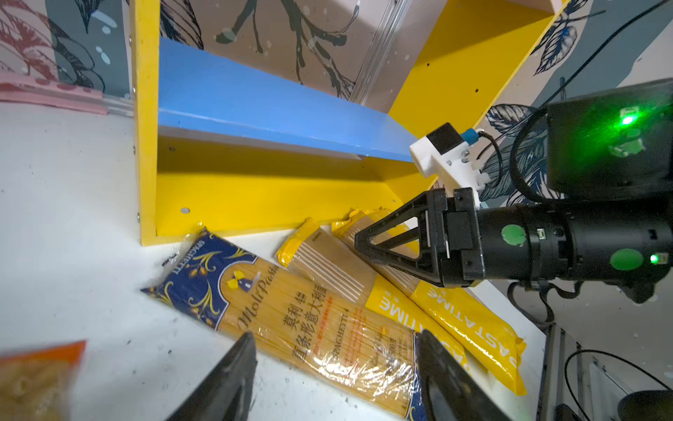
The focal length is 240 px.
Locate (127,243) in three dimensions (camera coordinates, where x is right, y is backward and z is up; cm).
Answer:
(-21.4, -24.3, -3.7)

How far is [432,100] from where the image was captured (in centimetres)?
51.5

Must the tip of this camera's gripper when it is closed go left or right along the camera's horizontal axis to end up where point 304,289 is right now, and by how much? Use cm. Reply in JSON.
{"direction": "left", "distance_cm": 3.2}

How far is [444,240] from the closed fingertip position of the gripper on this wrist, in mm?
118

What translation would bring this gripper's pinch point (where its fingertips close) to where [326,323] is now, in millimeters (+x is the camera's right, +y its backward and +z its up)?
(-8, -146, -61)

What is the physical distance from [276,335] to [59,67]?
0.525m

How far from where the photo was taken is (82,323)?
0.605 ft

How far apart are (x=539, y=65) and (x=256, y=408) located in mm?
675

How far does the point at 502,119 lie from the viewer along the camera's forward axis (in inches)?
20.28

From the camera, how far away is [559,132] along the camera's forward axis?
6.30 inches

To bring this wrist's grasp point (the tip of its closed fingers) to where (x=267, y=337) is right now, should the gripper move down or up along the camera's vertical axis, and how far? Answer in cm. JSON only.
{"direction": "down", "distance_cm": 6.2}

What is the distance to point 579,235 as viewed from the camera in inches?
6.33

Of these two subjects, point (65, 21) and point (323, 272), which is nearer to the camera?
point (323, 272)

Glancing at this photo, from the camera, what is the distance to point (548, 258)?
16.8cm

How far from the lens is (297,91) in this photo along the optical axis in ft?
1.282

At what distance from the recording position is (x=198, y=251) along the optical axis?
9.31 inches

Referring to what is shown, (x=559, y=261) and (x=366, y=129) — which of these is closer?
(x=559, y=261)

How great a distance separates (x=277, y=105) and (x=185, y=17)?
0.319m

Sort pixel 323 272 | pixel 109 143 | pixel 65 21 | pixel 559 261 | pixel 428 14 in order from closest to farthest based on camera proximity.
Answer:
pixel 559 261, pixel 323 272, pixel 109 143, pixel 65 21, pixel 428 14

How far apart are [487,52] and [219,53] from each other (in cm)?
52.8

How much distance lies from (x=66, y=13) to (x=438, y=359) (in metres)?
0.603

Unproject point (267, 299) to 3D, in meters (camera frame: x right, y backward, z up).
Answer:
(-0.066, -0.233, -0.087)

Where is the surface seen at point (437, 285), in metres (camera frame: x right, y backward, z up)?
(0.079, -0.183, -0.058)

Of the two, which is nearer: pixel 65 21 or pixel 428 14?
pixel 65 21

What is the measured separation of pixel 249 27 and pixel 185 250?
18.67 inches

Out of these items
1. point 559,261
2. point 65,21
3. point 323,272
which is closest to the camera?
point 559,261

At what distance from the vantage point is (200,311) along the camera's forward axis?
210mm
